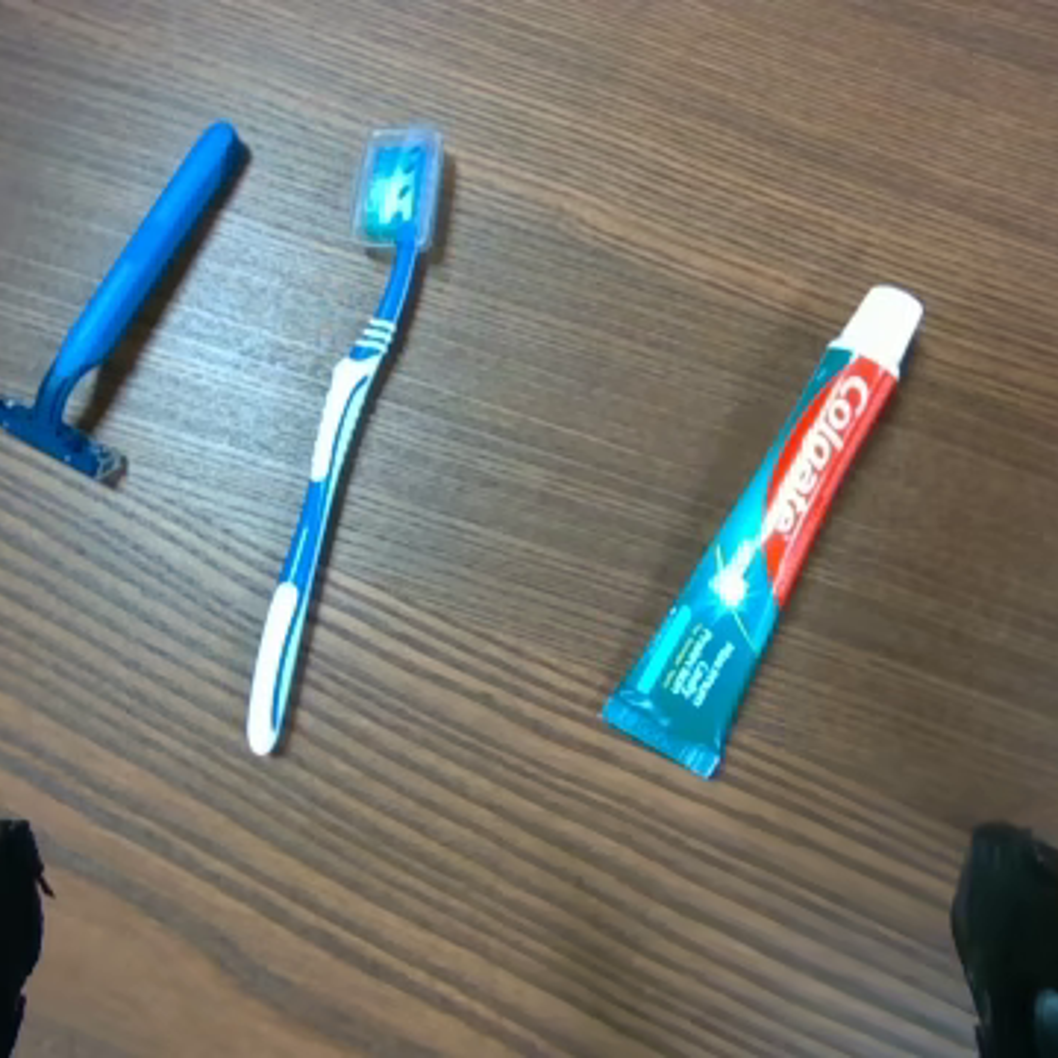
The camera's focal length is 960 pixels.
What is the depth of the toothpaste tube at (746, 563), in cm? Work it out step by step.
True span: about 14.3 cm
Opposite edges: (655, 746), (885, 286)
Span in the image = sqrt((885 - 655)^2 + (746 - 286)^2) = 514 px
Distance = focal length * true span / span in the image = 960 * 14.3 / 514 = 26.7 cm
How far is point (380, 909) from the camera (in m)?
0.272
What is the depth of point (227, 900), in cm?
27.4
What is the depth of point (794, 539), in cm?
25.9
